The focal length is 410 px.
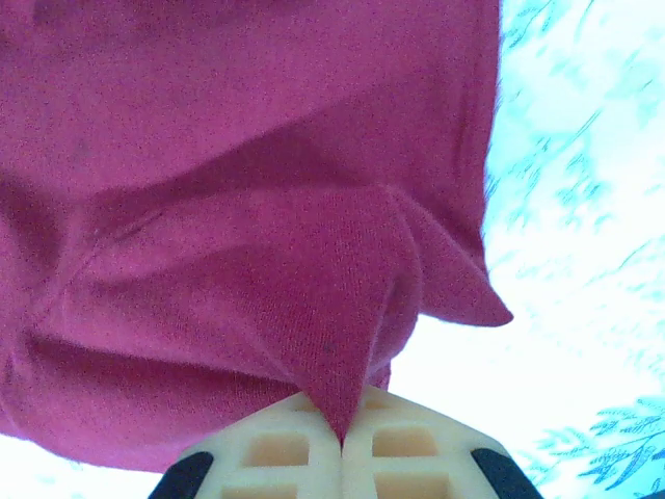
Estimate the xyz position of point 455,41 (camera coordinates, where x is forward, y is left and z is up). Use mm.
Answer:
(179, -53, 92)

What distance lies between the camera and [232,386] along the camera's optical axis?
0.160m

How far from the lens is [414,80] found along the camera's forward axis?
18.0 cm

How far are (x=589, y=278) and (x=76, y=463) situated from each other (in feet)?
0.836

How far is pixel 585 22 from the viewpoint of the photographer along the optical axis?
0.583 ft

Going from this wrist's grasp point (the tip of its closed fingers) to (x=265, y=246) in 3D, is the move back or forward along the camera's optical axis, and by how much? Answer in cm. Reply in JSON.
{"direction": "forward", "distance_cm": 7.0}

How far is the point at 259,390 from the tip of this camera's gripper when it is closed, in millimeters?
74

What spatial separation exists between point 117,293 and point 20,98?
0.102 metres

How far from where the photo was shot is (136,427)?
166 millimetres

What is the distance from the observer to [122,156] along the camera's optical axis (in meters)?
0.183

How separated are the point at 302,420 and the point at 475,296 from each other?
12.2 cm

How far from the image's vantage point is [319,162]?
0.182 metres

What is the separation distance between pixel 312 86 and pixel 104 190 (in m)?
0.106

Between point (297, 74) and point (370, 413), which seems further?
point (297, 74)

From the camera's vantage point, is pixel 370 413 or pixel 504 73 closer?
pixel 370 413

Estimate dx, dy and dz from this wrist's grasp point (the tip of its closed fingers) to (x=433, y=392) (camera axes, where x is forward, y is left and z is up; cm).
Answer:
(9.2, -4.4, -3.0)

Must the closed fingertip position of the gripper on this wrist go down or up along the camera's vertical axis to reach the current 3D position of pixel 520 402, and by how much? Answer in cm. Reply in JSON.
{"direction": "down", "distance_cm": 3.5}

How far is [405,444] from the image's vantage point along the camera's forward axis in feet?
0.236

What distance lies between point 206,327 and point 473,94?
15.1cm

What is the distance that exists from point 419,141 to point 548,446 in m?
0.151

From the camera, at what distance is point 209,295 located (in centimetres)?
16.1

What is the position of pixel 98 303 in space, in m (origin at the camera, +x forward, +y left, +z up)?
(0.173, 0.102, -0.023)

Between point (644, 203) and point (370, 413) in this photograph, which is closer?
point (370, 413)

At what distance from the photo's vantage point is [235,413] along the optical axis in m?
0.156

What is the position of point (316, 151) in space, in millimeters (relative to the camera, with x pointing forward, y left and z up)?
(182, 9, 44)
